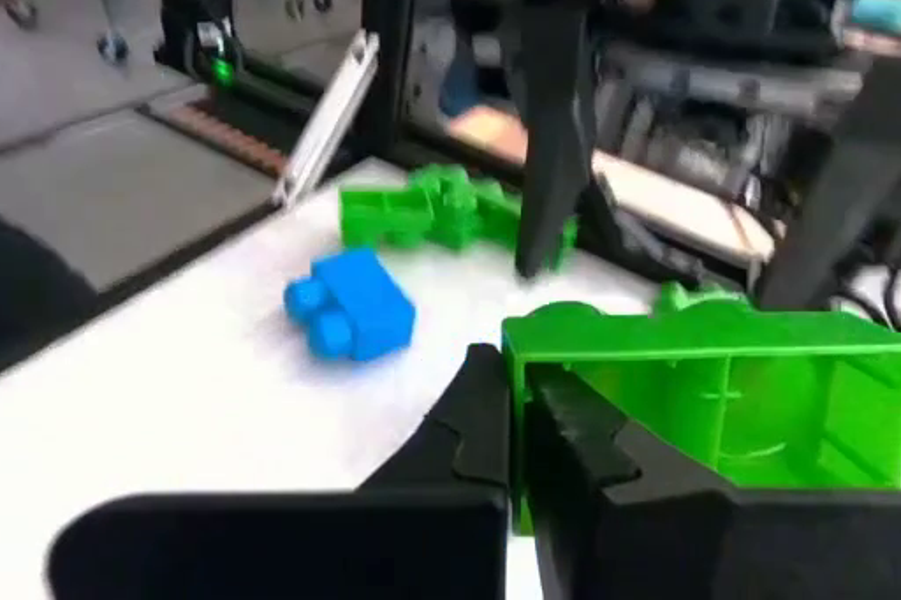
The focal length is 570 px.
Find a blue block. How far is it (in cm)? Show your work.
Pixel: (347, 303)
Edges: (315, 263), (382, 355)
Size in pixels = sqrt((382 - 315)**2 + (355 - 263)**2) = 114 px
Physical size ~ 7.0 cm
Distance from the camera = focal length * physical size / size in pixels = 570 * 7.0 / 114 = 35.0 cm
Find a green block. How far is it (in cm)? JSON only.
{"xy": [776, 391], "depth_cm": 11.0}
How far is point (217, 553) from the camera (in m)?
0.035
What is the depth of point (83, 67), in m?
2.184
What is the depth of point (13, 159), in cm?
168.1
